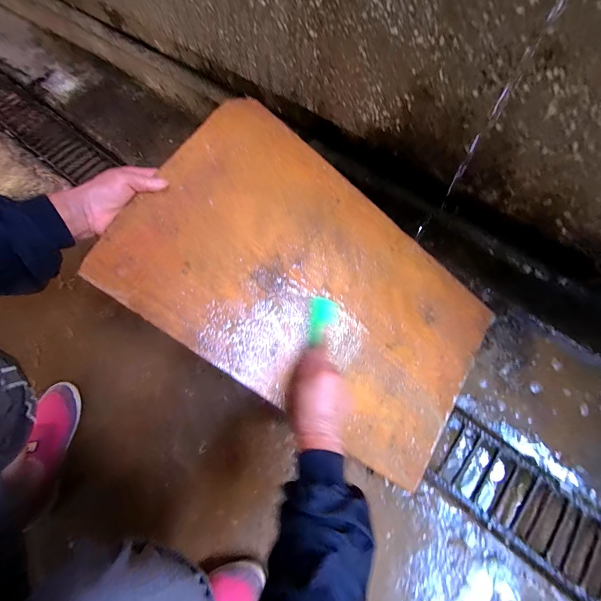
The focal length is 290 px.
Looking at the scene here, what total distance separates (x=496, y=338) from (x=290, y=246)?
0.460 metres

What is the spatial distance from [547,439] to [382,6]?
70.0 cm

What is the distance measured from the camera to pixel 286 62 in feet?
1.392

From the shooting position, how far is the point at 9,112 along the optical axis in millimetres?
1037

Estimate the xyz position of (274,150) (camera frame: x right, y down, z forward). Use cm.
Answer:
(-4.2, -24.2, 46.7)

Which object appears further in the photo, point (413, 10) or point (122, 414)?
point (122, 414)

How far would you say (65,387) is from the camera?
0.566 metres

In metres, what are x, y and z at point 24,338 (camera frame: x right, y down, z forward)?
(-0.593, 0.081, 0.622)

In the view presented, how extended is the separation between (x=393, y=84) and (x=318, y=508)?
0.485m

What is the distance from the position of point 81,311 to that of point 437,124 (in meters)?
0.756

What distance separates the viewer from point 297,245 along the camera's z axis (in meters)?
0.456

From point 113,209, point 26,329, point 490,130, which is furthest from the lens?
point 26,329

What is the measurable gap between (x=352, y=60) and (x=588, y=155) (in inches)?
10.98

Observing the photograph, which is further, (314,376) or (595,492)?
(595,492)

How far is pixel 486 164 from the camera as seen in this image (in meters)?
0.361

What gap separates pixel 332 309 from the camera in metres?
0.463

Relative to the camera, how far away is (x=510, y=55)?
10.54 inches

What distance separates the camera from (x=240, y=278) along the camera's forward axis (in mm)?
426

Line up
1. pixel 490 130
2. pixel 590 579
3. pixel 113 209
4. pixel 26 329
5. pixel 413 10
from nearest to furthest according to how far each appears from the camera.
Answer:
1. pixel 413 10
2. pixel 490 130
3. pixel 113 209
4. pixel 590 579
5. pixel 26 329

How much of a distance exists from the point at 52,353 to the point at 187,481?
40.6cm

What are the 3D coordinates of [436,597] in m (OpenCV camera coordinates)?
(0.208, 0.453, 0.442)

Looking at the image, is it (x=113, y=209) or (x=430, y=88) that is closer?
(x=430, y=88)

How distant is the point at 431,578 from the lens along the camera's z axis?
1.469 feet
